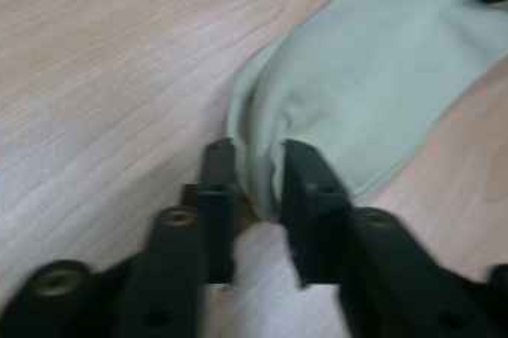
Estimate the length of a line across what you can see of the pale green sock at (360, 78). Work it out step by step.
Actual size ≈ 7.3 cm
Edge pixels: (308, 20), (420, 145)
Size in the image = √((420 − 308)² + (145 − 20)²) = 168 px
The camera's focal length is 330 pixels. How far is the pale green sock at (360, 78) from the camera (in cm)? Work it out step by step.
Distance = focal length × actual size ÷ size in the image = 330 × 7.3 ÷ 168 = 14.3 cm
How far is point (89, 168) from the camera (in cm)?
11.7
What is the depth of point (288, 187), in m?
0.088
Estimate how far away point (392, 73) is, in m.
0.146
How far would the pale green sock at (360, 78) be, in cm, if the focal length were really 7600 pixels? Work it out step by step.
Distance = focal length × actual size ÷ size in the image = 7600 × 7.3 ÷ 168 = 330.2 cm
